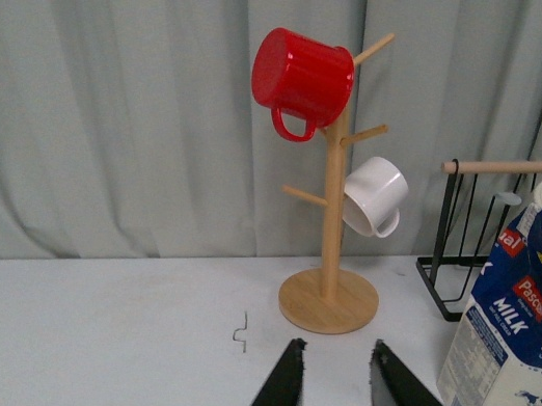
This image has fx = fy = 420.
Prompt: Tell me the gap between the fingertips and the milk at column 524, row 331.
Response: about 258 mm

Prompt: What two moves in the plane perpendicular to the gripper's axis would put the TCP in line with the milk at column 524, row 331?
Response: right by 162 mm, down by 129 mm

